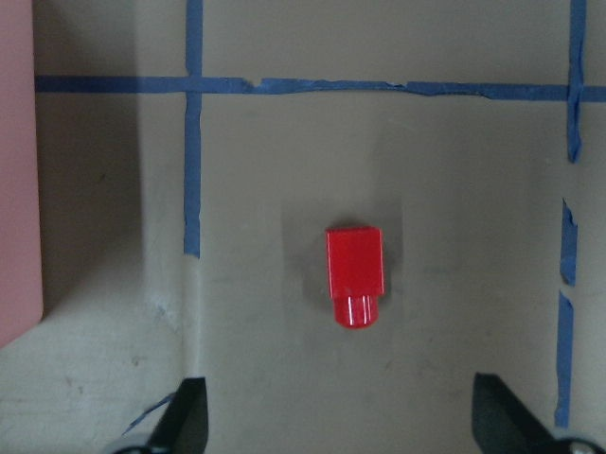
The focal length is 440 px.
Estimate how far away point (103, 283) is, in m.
0.275
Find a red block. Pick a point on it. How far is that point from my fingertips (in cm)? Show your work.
Where the fingertips would meet: at (337, 385), depth ≈ 16.0 cm
Red block: at (354, 250), depth ≈ 24.3 cm
Ahead = object depth − fingertip depth = 24.3 − 16.0 = 8.3 cm
Right of the fingertips ≈ 1.6 cm
Down from the fingertips ≈ -4.5 cm
Straight-line distance = √(ahead² + right² + down²) = √(8.3² + 1.6² + (-4.5)²) = 9.6 cm
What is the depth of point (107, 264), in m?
0.274
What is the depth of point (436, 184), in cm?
27.4
